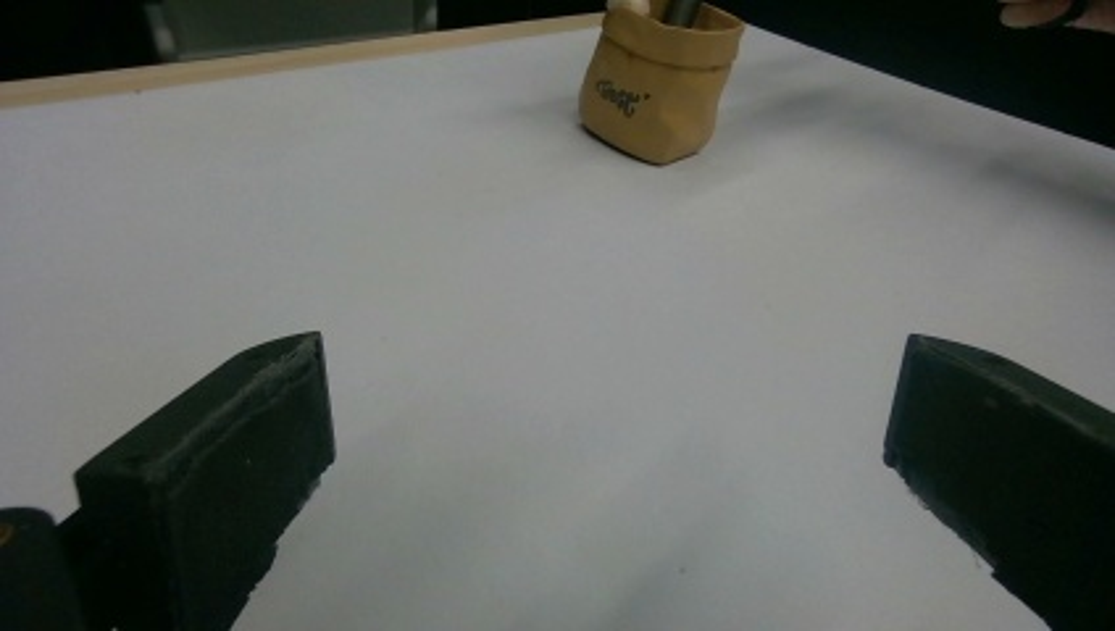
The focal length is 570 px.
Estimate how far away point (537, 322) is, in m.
0.23
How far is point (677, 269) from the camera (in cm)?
26.8
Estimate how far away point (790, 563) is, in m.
0.17
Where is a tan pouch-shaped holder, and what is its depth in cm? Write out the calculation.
Position in the image: (661, 67)
Edges: (593, 57), (719, 95)
Size in the image = √((719 - 593)² + (95 - 57)²) = 132 px
Actual size ≈ 7.6 cm
Distance from the camera = focal length · actual size / size in the image = 570 · 7.6 / 132 = 32.8 cm
